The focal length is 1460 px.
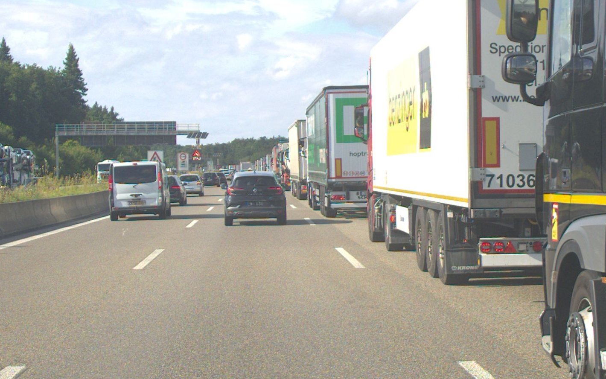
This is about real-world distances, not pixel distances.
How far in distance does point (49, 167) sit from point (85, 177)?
14.2 ft

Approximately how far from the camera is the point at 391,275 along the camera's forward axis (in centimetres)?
2132

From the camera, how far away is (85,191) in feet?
182

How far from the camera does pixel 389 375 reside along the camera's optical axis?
36.0ft

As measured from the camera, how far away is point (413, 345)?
1293 centimetres

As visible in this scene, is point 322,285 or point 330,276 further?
point 330,276

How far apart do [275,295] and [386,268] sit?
522 centimetres

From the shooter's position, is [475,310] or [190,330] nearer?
[190,330]

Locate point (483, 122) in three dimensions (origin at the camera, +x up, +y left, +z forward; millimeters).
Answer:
(746, -2035, 16532)

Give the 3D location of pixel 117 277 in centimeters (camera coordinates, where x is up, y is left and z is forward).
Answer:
(-126, 268, 2114)

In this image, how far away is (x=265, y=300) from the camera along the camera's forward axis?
56.8ft

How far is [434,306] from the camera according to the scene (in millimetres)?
16531

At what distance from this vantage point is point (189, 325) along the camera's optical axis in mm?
14507

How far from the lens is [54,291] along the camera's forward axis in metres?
18.7

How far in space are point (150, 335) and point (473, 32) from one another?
5530 mm

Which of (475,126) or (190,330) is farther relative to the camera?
(475,126)

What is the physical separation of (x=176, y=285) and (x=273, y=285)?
1297mm

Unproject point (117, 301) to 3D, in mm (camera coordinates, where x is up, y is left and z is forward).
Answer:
(-1316, 2193, 17277)

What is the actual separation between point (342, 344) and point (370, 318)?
2.18m

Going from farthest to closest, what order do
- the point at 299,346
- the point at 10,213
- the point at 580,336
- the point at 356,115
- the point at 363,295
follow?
the point at 356,115 > the point at 10,213 > the point at 363,295 > the point at 299,346 > the point at 580,336

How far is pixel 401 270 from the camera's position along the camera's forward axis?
22180 millimetres

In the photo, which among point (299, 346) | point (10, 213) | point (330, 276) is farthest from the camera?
point (10, 213)

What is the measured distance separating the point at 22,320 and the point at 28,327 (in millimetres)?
608
